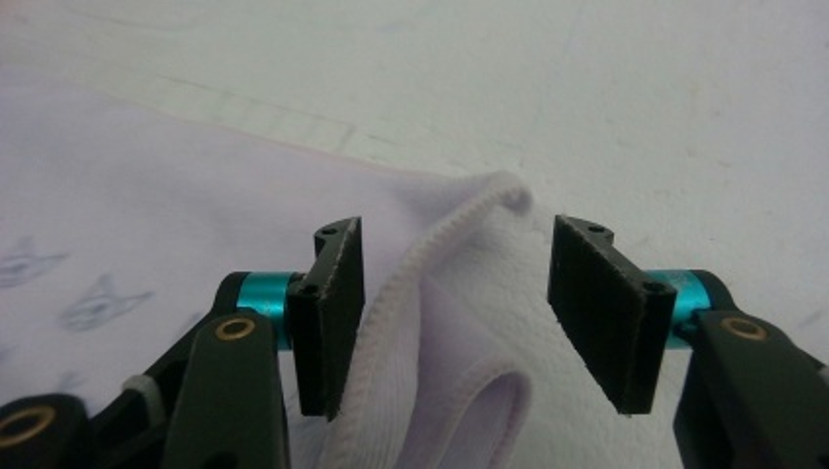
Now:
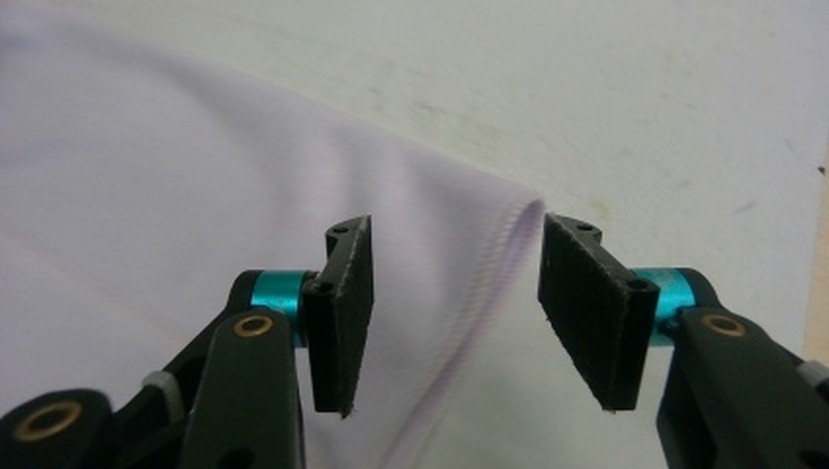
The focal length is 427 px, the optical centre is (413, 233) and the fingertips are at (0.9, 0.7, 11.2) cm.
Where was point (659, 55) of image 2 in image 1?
[681, 89]
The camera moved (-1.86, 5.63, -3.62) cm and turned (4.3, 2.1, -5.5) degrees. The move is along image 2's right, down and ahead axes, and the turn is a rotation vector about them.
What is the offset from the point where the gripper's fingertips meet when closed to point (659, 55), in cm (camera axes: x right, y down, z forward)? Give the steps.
In image 1: (681, 89)
Lens distortion: small
Without the rotation = (681, 89) rotated by (-4.3, -2.1, 5.5) degrees = (665, 151)
Disparity in y = 151 − 55 = 96 px
Pixels from centre = 151 − 233 = -82 px
Depth = (focal length × move down − pixels from centre × move ahead) ÷ disparity = (427 × 5.63 − (-82) × (-3.62)) ÷ 96 = (2404.01 − 296.84) ÷ 96 = 2107.17 ÷ 96 = 21.9 cm
Right of the camera ≈ 12.8 cm
Down from the camera ≈ -9.3 cm
From the fingertips = (right, down, depth) − fingertips = (12.8, -9.3, 21.9) − (0.9, 0.7, 11.2) = (11.9, -10.0, 10.7) cm
Is that point where the fingertips would close? no
